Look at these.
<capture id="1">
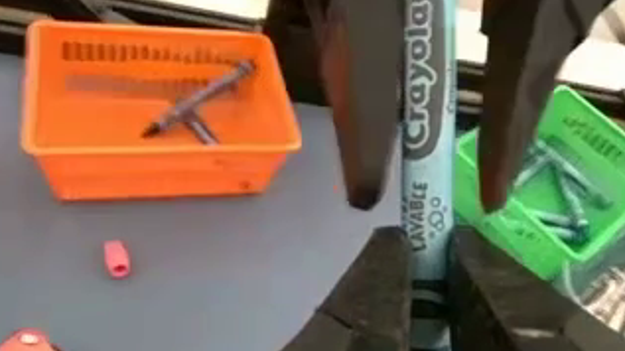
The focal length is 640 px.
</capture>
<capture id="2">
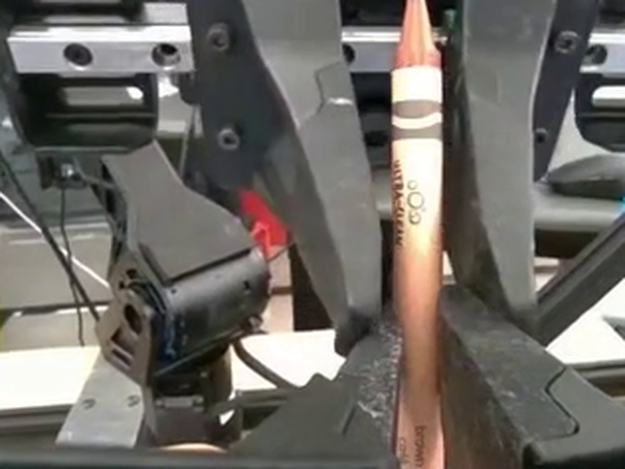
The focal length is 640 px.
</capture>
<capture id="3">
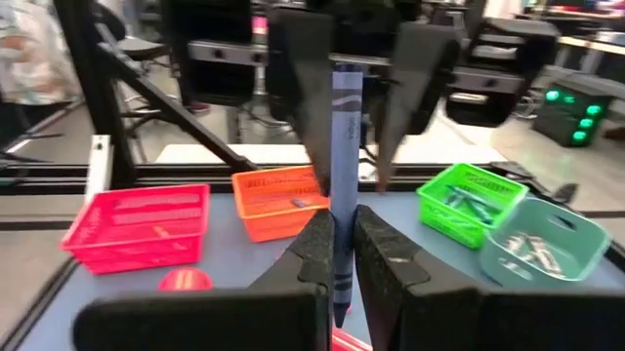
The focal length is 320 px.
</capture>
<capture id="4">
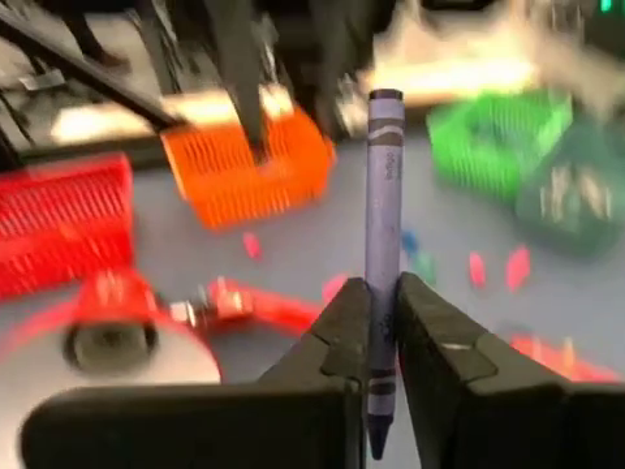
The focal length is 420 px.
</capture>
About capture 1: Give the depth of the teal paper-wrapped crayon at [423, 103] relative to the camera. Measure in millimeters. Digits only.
103
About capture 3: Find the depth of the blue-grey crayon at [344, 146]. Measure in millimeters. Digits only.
94
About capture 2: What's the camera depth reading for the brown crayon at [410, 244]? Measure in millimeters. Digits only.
98
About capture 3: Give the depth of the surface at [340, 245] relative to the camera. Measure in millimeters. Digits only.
101
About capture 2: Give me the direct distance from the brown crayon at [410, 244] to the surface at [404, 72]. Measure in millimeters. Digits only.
27
